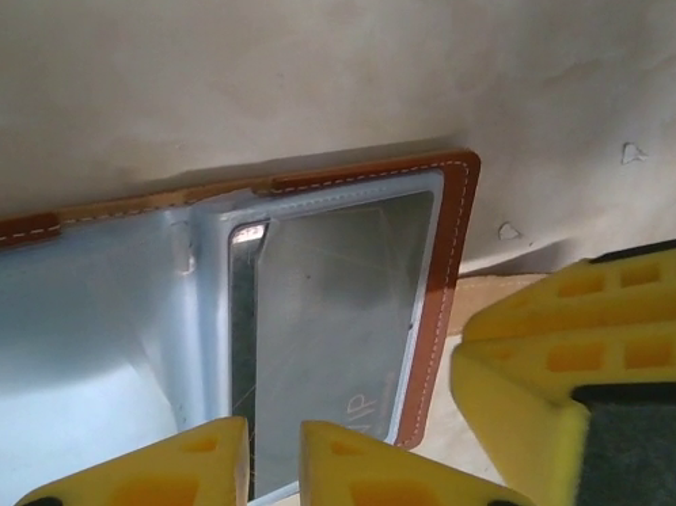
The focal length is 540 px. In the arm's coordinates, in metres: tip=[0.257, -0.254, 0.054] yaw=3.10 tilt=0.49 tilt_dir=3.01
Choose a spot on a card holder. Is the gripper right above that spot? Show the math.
Card holder: at (281, 300)
Going straight down, the gripper lands at: (211, 348)
Gap right in the image: about 0.016 m
Gap up in the image: about 0.009 m
Image right, in the arm's axes = (cos(yaw), sin(yaw)) = (cos(3.10), sin(3.10)) = (-0.999, 0.042)
Image up, in the arm's axes = (-sin(yaw), cos(yaw)) = (-0.042, -0.999)
Move = gap right * image right + gap up * image up = 0.016 * (-0.999, 0.042) + 0.009 * (-0.042, -0.999) = (-0.016, -0.008) m
Goal = tip + move = (0.257, -0.254) + (-0.016, -0.008) = (0.241, -0.262) m
Distance to move = sqrt((-0.016)^2 + (-0.008)^2) = 0.018 m
Lined up (within 0.02 m)? 0.018 < 0.02, so yes
